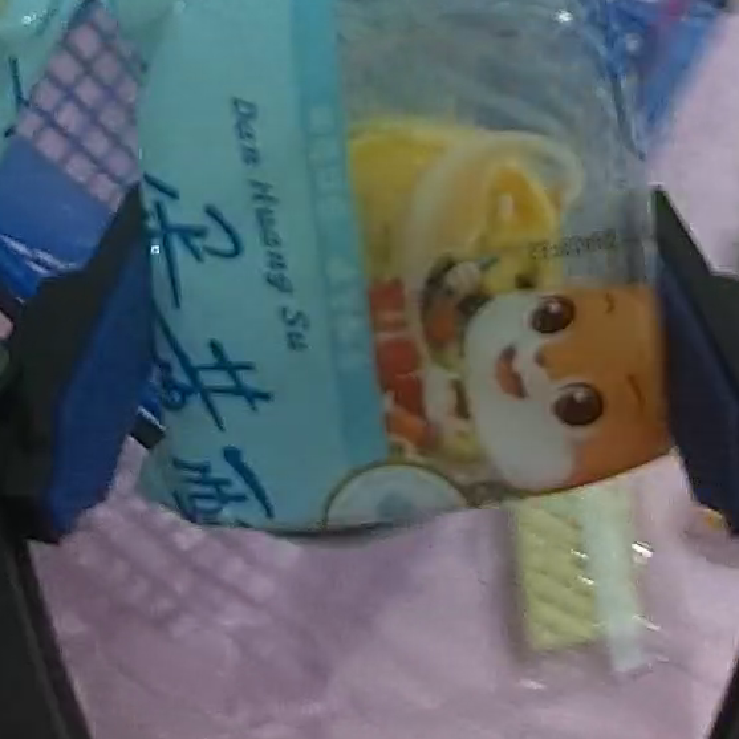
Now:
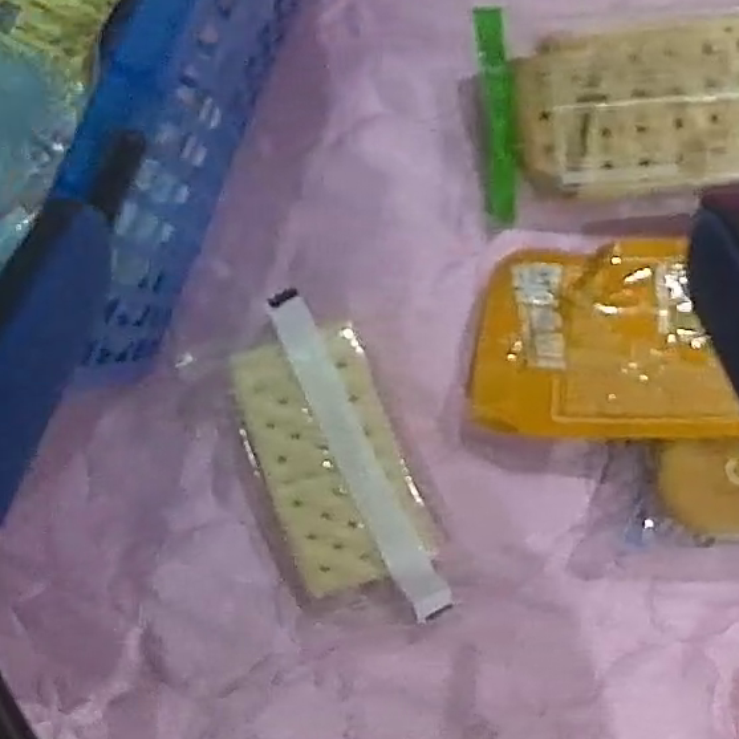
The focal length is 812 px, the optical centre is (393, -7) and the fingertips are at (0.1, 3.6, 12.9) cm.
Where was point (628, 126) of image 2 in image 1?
out of view
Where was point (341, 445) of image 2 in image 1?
[593, 526]
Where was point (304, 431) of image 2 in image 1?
[564, 512]
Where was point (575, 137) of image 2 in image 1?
out of view
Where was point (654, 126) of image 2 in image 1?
out of view
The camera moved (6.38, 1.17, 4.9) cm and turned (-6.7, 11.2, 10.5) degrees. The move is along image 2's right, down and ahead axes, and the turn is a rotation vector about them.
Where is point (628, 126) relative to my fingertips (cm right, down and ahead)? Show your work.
Match in image 1: out of view, so can't triangulate
Estimated depth ≈ 23.4 cm
Right of the camera ≈ 7.0 cm
Down from the camera ≈ 4.0 cm
From the fingertips = (right, down, depth) - fingertips = (7.0, 4.0, 23.4) - (0.1, 3.6, 12.9) = (6.9, 0.4, 10.5) cm
Between the fingers? no
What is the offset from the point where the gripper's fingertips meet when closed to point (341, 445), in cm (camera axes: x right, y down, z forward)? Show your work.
Match in image 1: (593, 526)
Lens distortion: too large to triangulate
Estimated depth ≈ 20.9 cm
Right of the camera ≈ -1.5 cm
Down from the camera ≈ 13.1 cm
From the fingertips = (right, down, depth) - fingertips = (-1.5, 13.1, 20.9) - (0.1, 3.6, 12.9) = (-1.6, 9.5, 8.0) cm
Between the fingers? no
